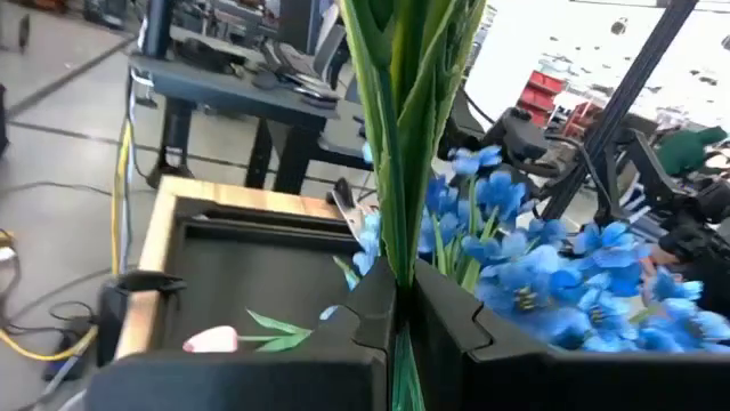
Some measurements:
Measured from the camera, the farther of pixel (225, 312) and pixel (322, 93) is pixel (322, 93).
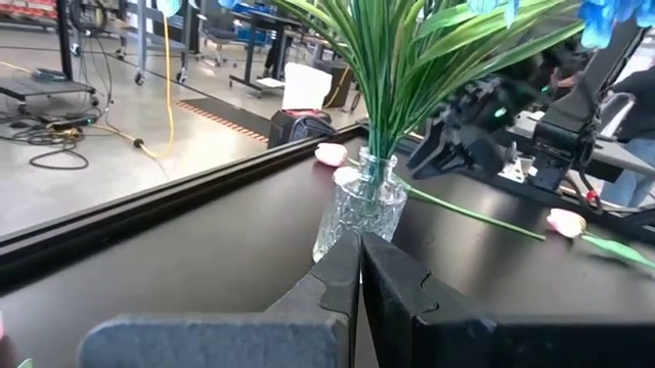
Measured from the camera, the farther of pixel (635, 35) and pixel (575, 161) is pixel (575, 161).
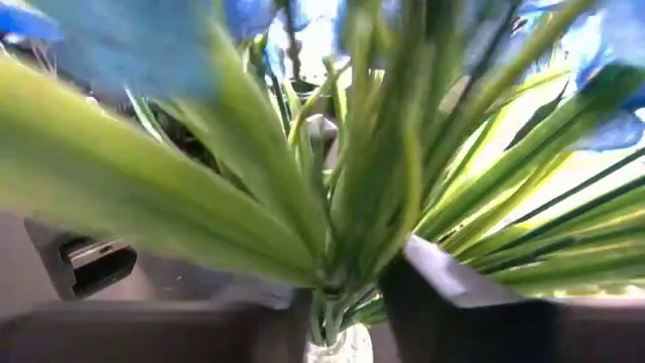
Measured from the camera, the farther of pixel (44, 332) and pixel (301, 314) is pixel (301, 314).
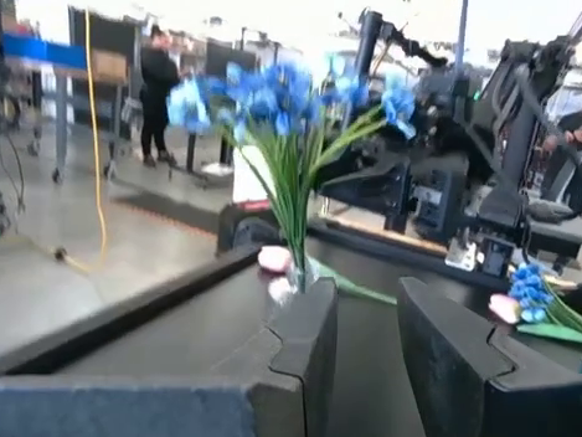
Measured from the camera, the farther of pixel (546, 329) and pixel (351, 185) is pixel (546, 329).
